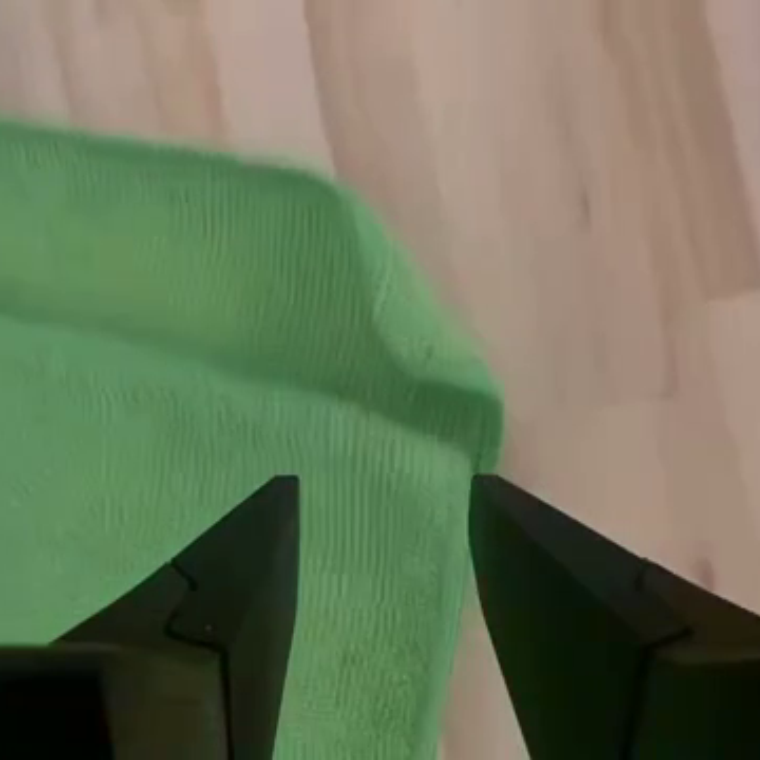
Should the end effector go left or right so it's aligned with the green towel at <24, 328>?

Left.

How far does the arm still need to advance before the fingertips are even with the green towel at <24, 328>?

5.9 cm.

